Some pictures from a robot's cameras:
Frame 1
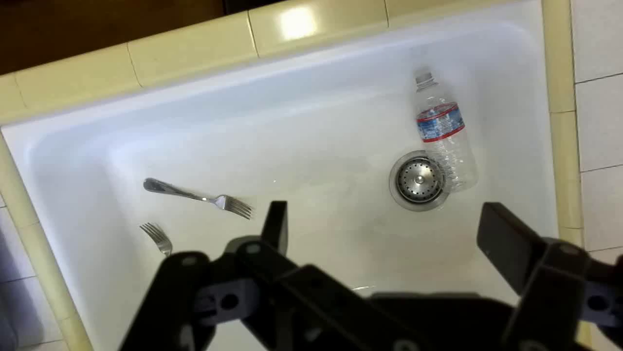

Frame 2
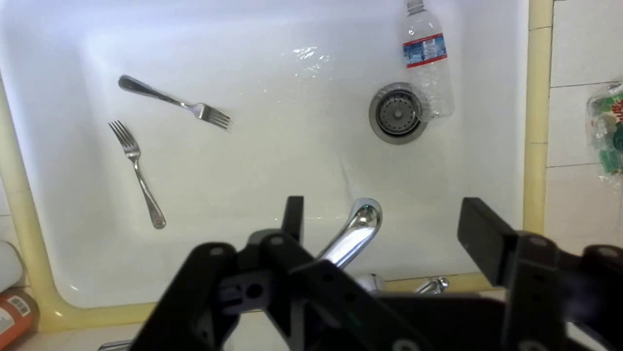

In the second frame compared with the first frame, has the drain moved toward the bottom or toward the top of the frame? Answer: Toward the top.
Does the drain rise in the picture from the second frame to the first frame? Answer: No.
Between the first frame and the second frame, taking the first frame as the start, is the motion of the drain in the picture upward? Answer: Yes.
